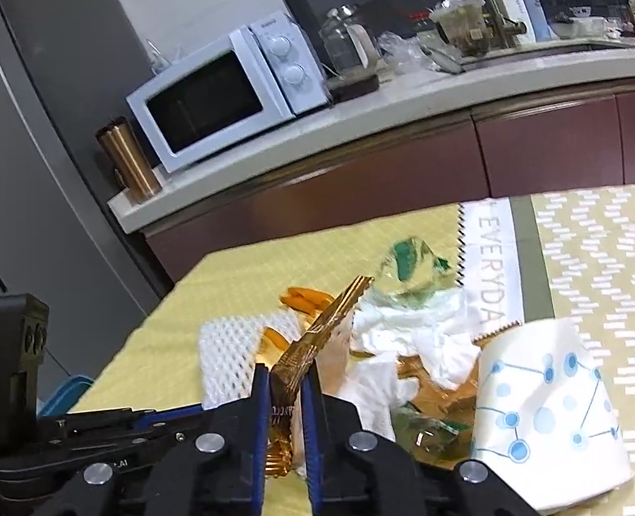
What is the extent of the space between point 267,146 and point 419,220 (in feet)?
1.252

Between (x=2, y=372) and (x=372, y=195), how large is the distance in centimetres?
62.6

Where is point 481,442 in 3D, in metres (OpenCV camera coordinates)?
(0.064, 0.068, 0.113)

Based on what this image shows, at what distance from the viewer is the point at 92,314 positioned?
2.523ft

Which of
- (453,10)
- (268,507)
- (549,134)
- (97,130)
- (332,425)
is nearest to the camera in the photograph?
(332,425)

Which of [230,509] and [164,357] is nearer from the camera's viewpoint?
[230,509]

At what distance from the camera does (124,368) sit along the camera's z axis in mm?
344

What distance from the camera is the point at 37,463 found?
0.102 metres

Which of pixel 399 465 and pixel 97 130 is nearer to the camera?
pixel 399 465

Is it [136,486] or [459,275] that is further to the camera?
[459,275]

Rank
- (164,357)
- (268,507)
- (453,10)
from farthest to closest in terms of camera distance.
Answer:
(453,10) > (164,357) > (268,507)

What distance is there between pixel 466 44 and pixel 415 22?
210mm

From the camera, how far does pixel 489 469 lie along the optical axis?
64 millimetres

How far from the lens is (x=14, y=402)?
11.6 centimetres

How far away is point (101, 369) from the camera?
88.5 cm

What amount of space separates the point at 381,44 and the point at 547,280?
941 millimetres

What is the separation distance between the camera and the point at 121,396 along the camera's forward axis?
30.2 centimetres

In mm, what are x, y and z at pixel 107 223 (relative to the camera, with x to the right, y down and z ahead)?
(-467, -85, 708)

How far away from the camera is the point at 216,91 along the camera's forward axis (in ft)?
2.517

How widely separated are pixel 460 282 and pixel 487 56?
0.917 metres

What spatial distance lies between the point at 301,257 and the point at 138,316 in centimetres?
54.5

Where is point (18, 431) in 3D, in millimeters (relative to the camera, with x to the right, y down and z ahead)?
(-145, 83, 115)

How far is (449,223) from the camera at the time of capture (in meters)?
0.332
